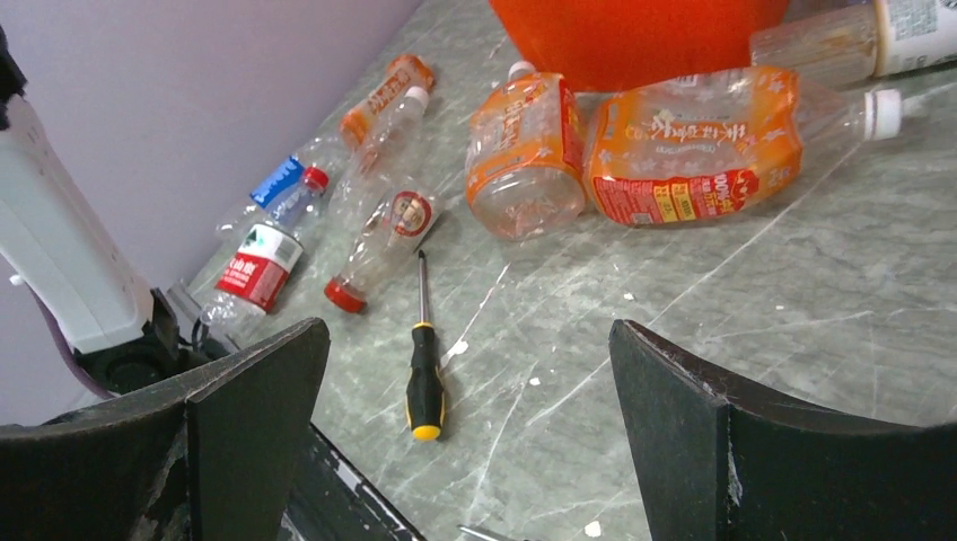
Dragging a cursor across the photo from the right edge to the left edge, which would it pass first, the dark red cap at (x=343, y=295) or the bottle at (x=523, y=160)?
the bottle
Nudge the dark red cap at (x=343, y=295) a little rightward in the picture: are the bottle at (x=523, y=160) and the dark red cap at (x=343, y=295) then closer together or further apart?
closer together
